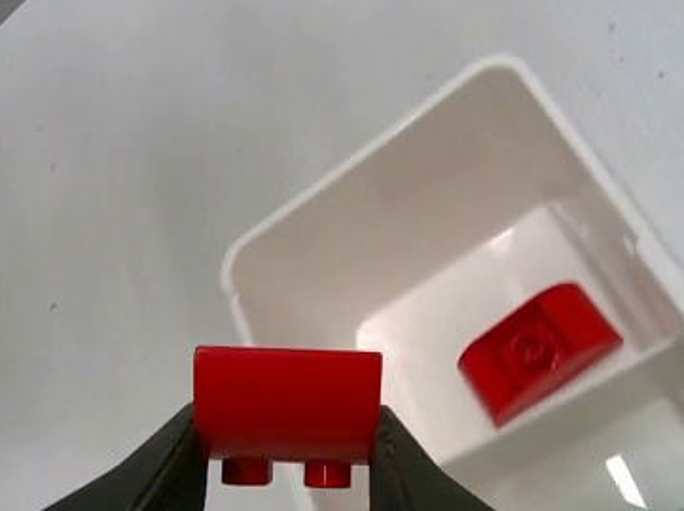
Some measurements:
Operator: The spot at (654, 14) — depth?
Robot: About 35.3 cm
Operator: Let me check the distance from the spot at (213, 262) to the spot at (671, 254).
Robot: About 25.0 cm
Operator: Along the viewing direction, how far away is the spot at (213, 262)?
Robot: About 44.2 cm
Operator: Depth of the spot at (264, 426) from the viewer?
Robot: About 12.5 cm
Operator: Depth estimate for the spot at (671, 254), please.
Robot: About 31.0 cm
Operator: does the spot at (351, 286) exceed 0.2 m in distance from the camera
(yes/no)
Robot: Yes
